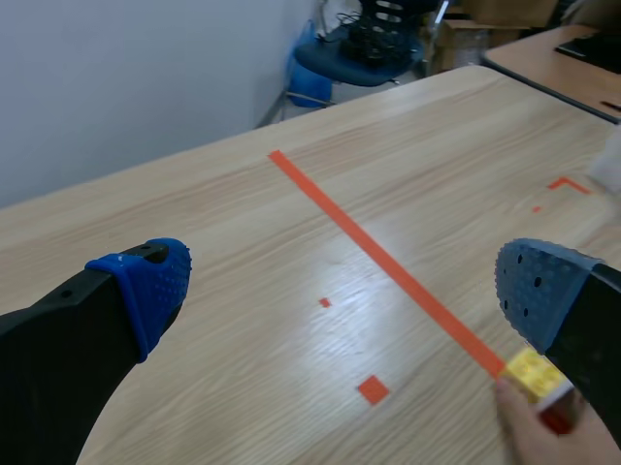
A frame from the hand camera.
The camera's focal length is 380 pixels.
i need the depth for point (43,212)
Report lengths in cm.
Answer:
41.6
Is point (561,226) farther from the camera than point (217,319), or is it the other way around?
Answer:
point (561,226)
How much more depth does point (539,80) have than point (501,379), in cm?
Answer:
41.4
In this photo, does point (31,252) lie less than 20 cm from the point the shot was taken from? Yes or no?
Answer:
No
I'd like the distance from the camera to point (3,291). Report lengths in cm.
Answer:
34.7
